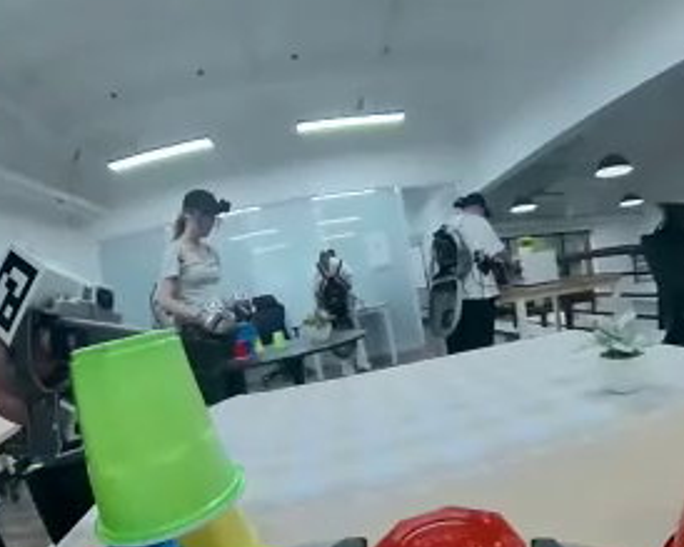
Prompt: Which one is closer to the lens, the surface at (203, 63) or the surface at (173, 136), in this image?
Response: The surface at (203, 63)

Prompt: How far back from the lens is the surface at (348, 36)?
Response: 4.04 metres

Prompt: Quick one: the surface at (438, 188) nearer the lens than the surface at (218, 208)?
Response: No

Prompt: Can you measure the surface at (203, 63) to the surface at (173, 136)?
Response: 1.27 metres

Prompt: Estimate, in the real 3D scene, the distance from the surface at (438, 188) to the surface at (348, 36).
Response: 2.41 metres

